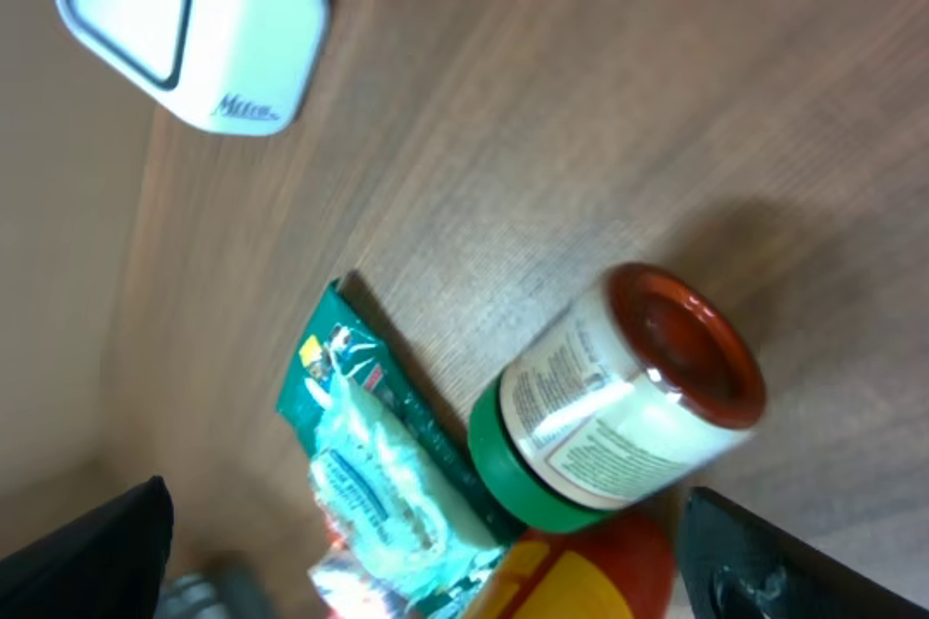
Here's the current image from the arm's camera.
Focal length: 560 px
**fingertips—the bottle near (627, 398) distance, in cm?**
8.6 cm

